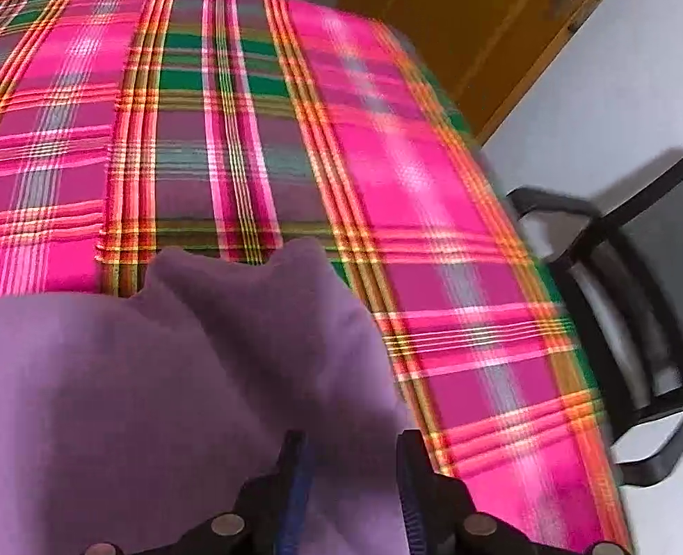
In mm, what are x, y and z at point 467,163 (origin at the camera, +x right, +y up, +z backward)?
(122, 115, -395)

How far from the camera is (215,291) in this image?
6.35 inches

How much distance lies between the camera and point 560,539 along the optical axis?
211 millimetres

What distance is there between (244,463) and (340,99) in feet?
1.10

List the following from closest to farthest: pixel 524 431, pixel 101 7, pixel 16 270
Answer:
1. pixel 16 270
2. pixel 524 431
3. pixel 101 7

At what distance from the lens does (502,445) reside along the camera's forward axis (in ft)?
0.77

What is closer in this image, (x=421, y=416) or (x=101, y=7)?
(x=421, y=416)

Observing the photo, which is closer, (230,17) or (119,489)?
(119,489)

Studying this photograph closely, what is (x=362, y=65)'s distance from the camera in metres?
0.43

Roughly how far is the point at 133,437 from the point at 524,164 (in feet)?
3.87

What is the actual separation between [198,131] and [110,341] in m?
0.19

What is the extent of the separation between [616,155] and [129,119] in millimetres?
1007

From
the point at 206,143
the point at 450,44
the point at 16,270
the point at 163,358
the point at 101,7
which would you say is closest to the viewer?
the point at 163,358

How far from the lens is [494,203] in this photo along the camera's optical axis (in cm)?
37.4

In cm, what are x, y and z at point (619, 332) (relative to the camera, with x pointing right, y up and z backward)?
(67.0, -11.3, -86.3)

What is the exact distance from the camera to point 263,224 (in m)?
0.26

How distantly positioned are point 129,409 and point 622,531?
34.2 cm

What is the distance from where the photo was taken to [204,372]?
0.489 feet

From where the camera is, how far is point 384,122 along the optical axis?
1.238ft

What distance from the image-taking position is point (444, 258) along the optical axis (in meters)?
0.30

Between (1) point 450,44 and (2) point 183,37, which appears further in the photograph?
(1) point 450,44

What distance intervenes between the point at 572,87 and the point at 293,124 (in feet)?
3.04

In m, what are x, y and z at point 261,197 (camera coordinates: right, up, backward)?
(-0.052, 0.052, -0.271)
